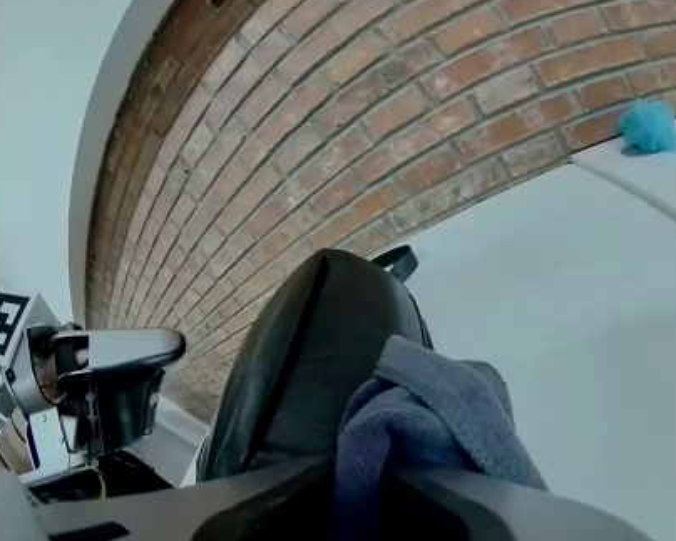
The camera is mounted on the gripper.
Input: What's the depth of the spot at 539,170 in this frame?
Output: 15.3 in.
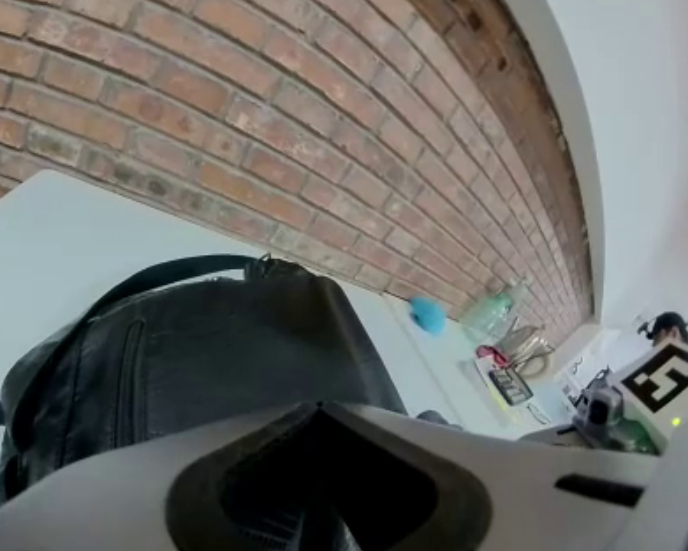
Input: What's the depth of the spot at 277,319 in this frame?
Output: 8.3 in.
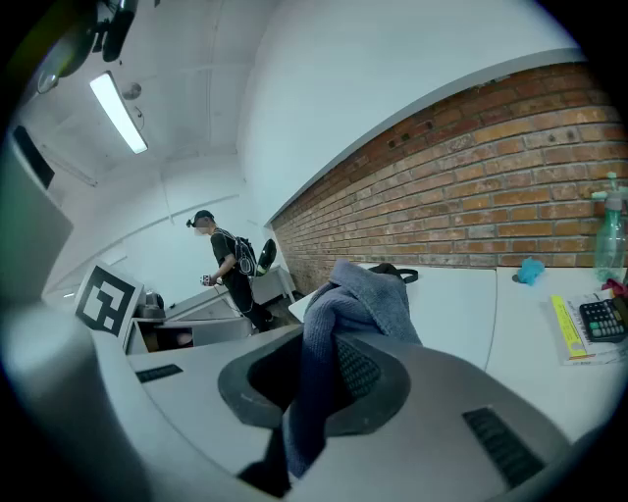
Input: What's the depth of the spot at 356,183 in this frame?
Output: 33.2 in.
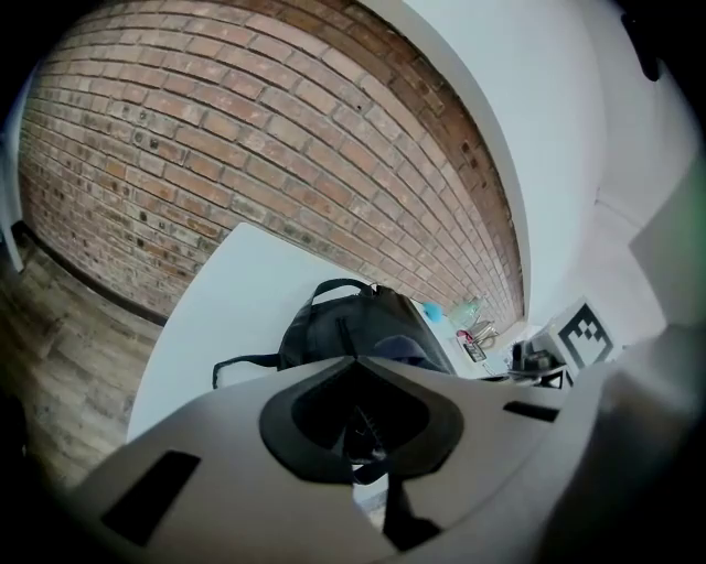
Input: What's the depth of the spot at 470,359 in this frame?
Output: 28.6 in.
